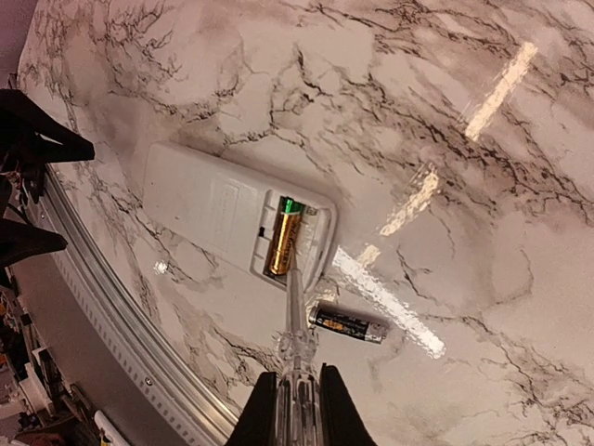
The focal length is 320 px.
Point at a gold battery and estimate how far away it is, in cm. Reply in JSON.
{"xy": [288, 222], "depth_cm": 15.6}
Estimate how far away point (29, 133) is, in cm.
17.2
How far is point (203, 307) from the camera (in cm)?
22.3
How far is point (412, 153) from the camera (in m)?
0.14
